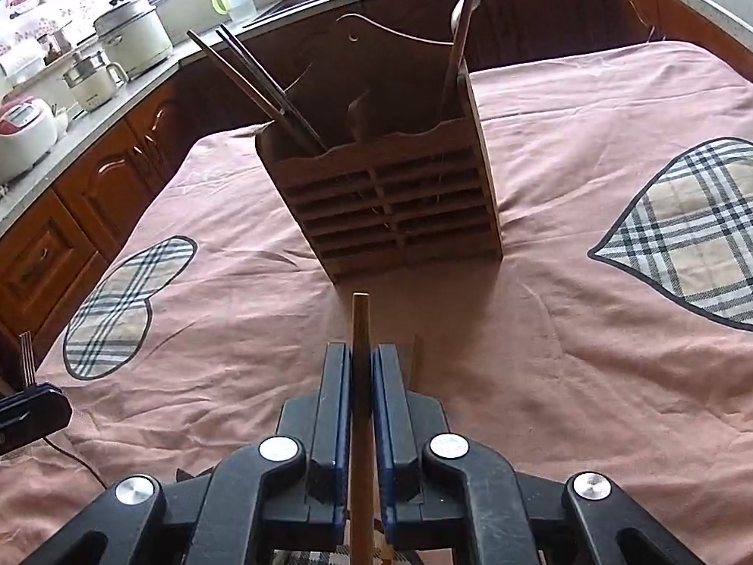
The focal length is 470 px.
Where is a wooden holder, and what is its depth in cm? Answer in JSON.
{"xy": [402, 185], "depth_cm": 31.3}
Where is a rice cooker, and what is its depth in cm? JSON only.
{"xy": [18, 134], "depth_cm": 106.8}
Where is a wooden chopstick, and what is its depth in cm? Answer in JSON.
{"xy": [360, 353], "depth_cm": 12.3}
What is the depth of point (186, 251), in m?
0.501
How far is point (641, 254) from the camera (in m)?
0.282
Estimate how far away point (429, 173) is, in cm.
30.2
